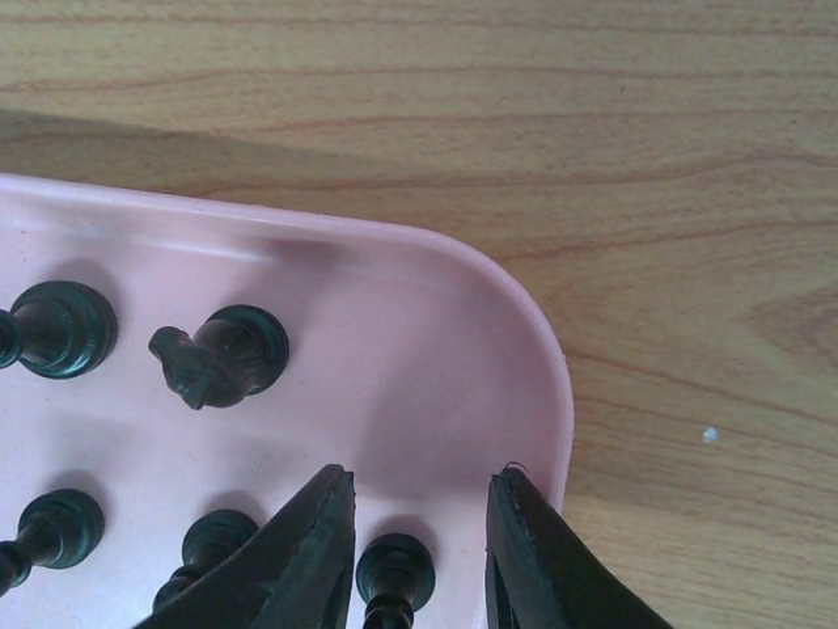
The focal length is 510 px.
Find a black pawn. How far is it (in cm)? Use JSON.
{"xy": [62, 523], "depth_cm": 10.1}
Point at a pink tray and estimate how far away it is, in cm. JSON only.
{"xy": [426, 380], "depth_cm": 10.2}
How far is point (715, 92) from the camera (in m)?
0.099
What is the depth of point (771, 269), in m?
0.101
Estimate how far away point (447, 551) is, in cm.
10.4
